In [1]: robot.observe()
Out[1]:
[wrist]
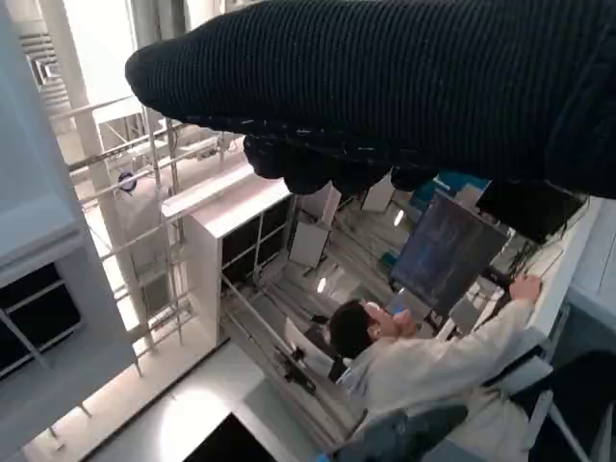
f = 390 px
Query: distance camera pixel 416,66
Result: It's 0.062 m away.
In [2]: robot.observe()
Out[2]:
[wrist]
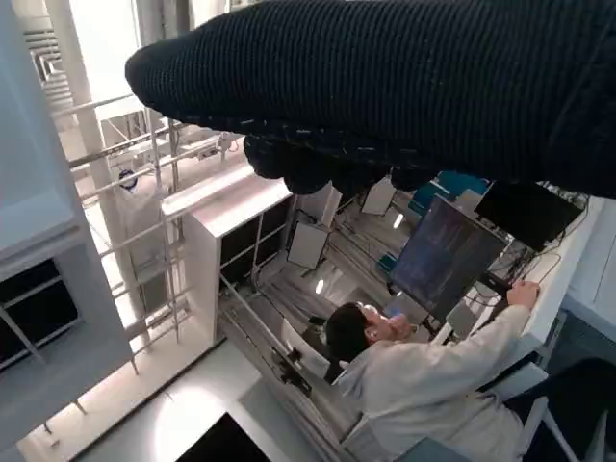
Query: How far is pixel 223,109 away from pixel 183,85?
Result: The distance is about 0.010 m.
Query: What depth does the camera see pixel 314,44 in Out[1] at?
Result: Depth: 0.067 m.
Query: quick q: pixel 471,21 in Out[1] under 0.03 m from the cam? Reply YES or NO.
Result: NO
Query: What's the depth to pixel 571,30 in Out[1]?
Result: Close to 0.052 m.
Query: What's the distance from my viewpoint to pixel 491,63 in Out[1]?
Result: Roughly 0.057 m.
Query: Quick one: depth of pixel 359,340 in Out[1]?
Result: About 1.187 m from the camera.
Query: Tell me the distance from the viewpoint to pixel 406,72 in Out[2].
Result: Estimated at 0.062 m.
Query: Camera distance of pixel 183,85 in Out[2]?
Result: Estimated at 0.082 m.
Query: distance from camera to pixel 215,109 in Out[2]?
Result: 0.082 m.
